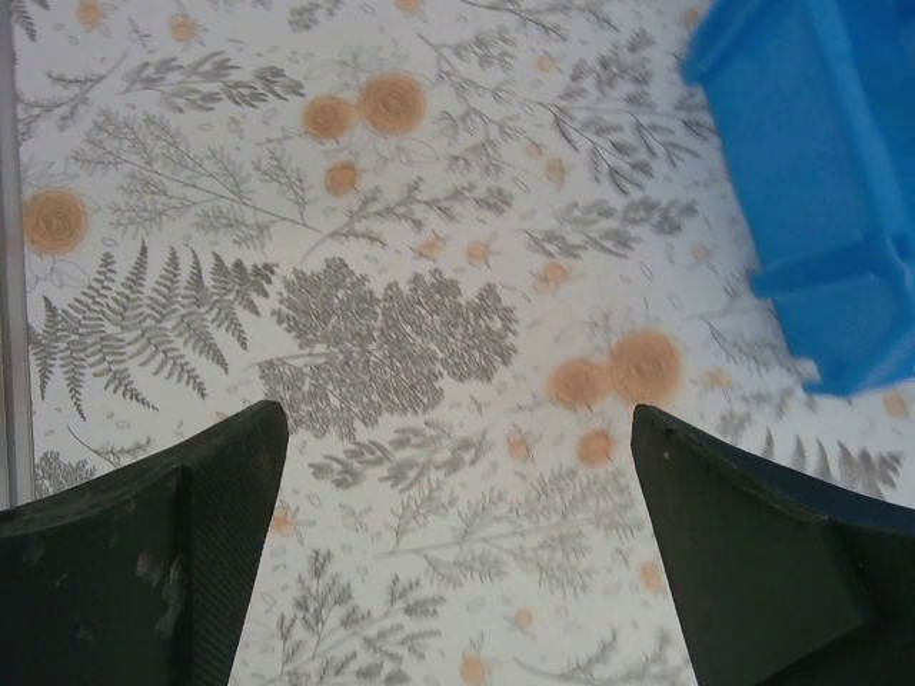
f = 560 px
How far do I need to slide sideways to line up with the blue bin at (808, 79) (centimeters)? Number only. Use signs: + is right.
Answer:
+15.6
